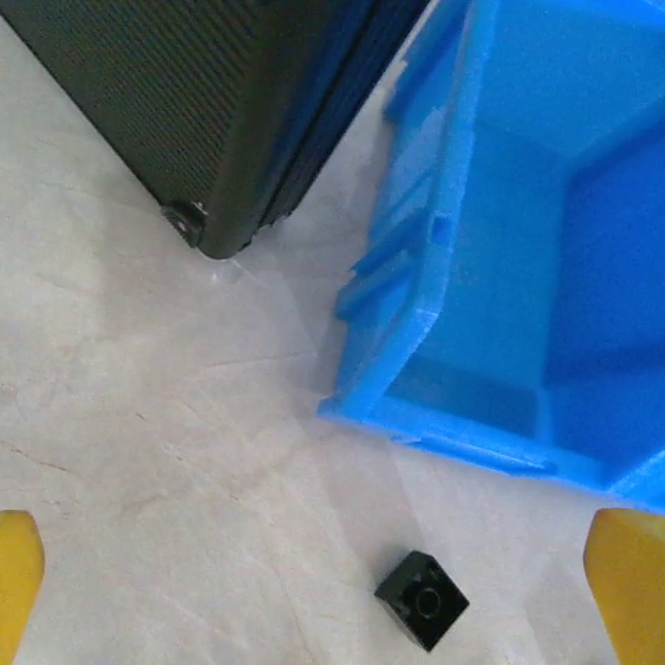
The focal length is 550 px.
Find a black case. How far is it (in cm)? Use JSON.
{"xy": [225, 100], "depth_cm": 16.0}
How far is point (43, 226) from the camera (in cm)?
26.7
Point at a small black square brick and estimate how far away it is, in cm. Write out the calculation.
Location: (416, 592)
Edges: (400, 621), (447, 575)
Size in pixels = sqrt((447 - 400)**2 + (621 - 575)**2) = 66 px
Real size ~ 3.1 cm
Distance from the camera = focal length * real size / size in pixels = 550 * 3.1 / 66 = 25.8 cm
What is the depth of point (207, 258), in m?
0.288
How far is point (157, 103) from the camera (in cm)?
19.7
